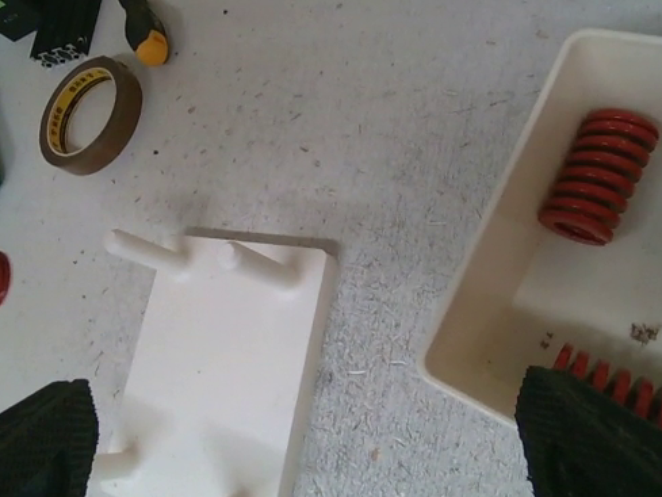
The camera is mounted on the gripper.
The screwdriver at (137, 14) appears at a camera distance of 15.8 inches.
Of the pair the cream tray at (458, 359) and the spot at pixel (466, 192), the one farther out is the spot at pixel (466, 192).
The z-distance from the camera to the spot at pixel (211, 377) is 11.5 inches.
